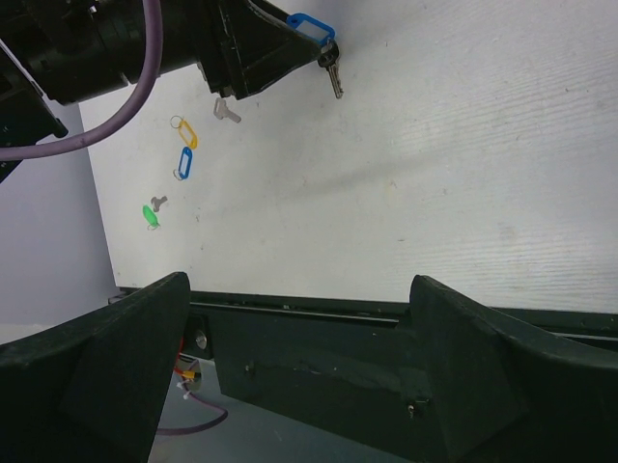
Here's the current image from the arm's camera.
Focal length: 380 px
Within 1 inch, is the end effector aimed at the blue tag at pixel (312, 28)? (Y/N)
Y

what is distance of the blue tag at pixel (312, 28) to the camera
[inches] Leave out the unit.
12.8

